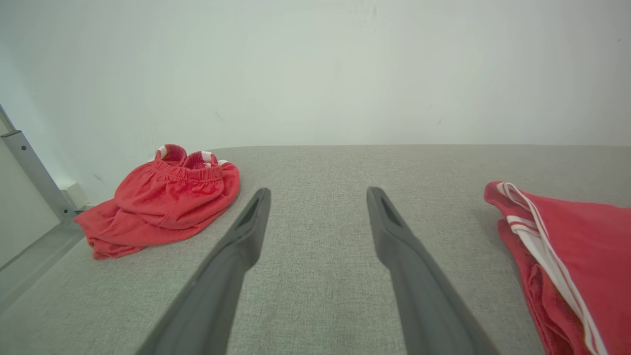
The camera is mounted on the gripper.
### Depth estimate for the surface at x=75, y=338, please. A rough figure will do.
18 cm

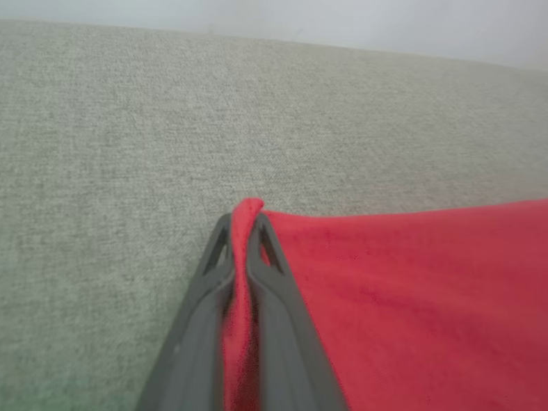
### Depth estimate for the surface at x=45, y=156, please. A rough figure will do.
11 cm

